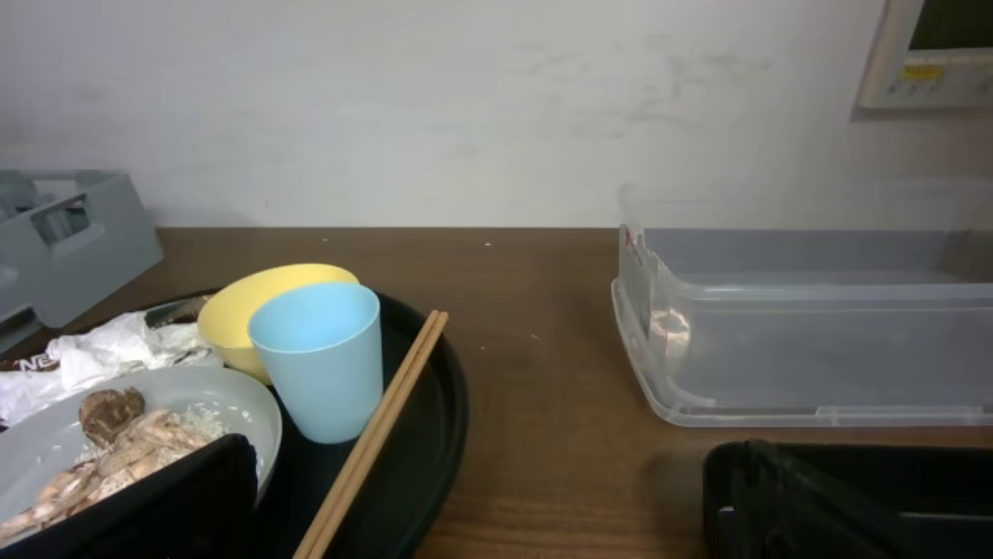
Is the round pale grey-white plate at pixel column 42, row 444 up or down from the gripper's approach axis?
Down.
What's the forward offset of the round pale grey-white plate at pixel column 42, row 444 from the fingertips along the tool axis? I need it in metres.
0.173 m.
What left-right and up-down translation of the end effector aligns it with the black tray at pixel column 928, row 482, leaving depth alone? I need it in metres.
0.223 m right, 0.130 m down.
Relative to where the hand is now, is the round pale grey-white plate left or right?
Left.
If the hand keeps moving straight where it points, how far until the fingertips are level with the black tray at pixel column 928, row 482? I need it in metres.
0.119 m.
